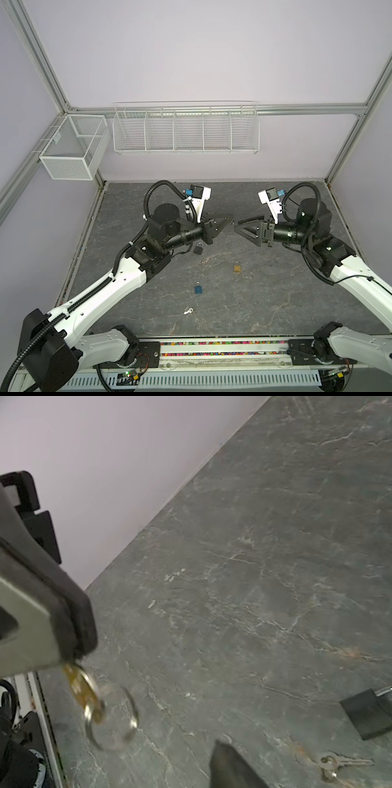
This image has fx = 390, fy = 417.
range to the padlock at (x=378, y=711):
15.8 in
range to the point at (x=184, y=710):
19.6 in
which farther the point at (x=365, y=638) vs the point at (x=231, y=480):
the point at (x=231, y=480)
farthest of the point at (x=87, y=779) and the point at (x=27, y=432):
the point at (x=27, y=432)
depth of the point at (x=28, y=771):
19.9 in
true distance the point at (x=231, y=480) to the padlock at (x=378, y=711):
15.9 in
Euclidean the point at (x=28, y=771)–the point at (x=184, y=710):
8.7 in
